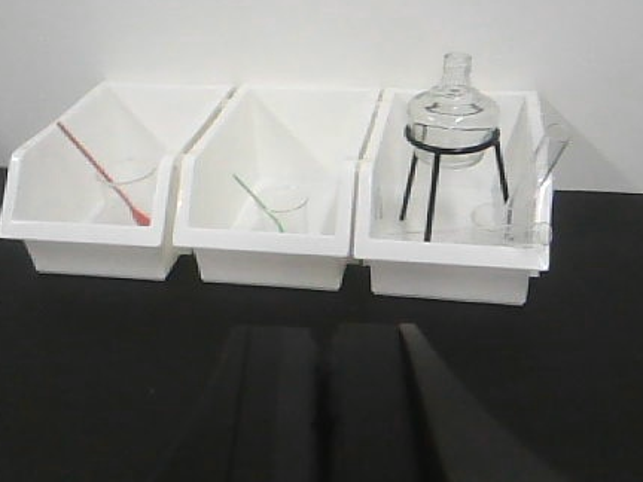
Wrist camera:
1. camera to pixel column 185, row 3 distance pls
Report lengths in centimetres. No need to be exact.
74 cm
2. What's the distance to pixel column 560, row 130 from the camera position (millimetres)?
745 mm
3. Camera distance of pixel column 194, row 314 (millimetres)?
627 mm
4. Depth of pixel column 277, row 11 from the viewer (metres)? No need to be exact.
0.73 m
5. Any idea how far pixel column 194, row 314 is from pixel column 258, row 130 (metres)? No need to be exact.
0.24 m
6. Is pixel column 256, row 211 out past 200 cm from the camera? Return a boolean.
False
